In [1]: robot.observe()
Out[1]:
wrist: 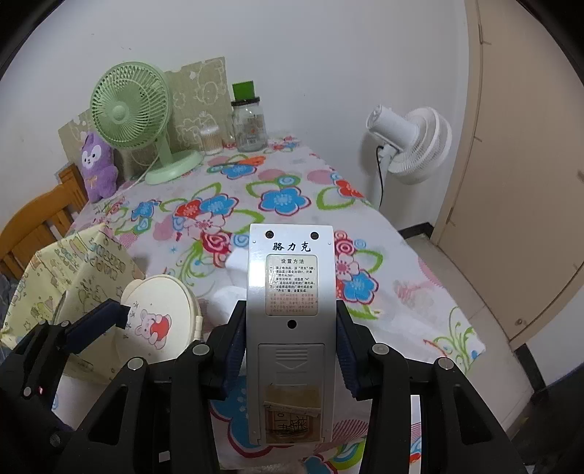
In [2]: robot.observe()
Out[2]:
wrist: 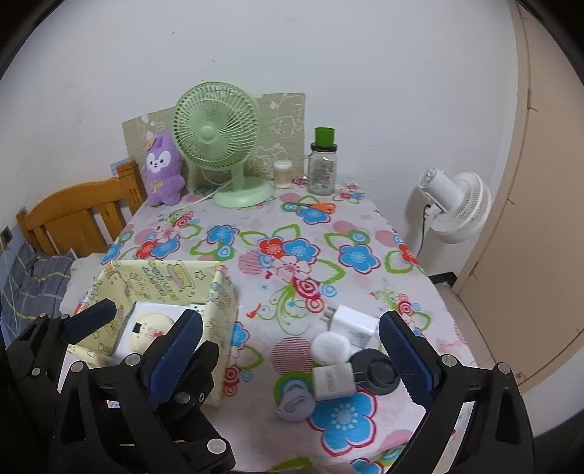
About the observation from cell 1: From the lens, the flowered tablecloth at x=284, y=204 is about 34.1 centimeters away.
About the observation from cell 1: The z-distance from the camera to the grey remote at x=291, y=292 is 10.6 centimeters.
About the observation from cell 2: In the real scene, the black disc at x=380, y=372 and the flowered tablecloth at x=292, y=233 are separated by 32.2 centimeters, point to point.
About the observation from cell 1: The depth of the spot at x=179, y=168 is 48.2 centimeters.
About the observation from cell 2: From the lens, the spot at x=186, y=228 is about 50.0 centimeters away.
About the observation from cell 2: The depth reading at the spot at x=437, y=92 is 52.4 centimeters.
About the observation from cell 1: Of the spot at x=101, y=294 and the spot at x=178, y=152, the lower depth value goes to the spot at x=101, y=294.
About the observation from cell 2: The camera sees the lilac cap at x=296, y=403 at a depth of 21.1 centimeters.
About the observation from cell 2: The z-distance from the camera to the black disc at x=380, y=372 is 22.8 centimeters.
